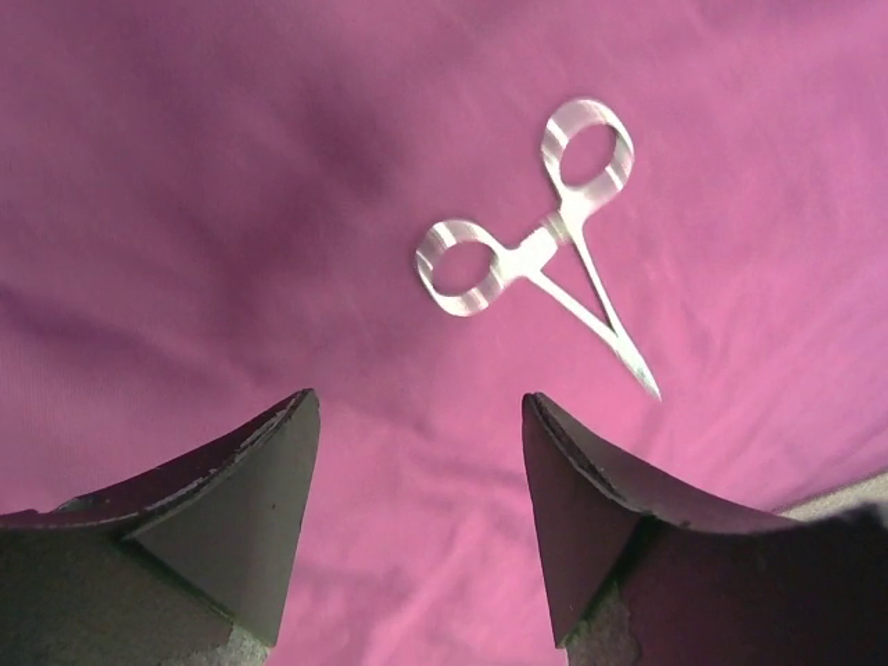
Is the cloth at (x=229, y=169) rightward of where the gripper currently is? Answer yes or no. no
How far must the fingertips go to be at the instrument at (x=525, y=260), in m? 0.068
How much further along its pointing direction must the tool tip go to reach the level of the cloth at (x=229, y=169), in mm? 37
